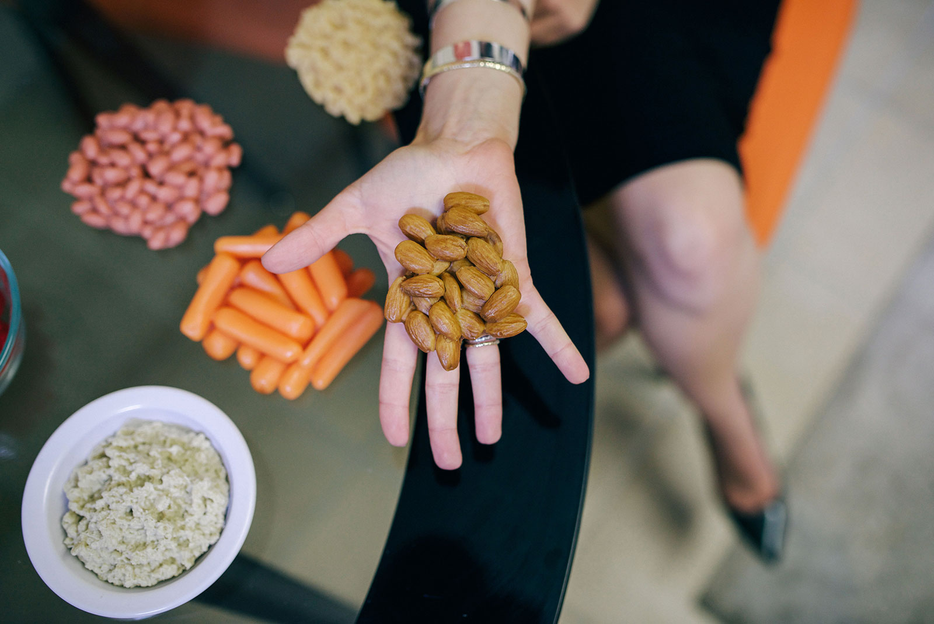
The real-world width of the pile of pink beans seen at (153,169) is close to 114 millimetres.
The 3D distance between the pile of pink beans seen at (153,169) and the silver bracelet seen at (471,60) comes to 213 millimetres.
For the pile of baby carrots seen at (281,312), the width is 109 millimetres.
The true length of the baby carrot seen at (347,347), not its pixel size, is 60 millimetres.
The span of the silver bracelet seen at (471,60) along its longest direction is 58 millimetres.
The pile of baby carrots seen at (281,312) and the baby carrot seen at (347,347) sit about 43 millimetres from each other.
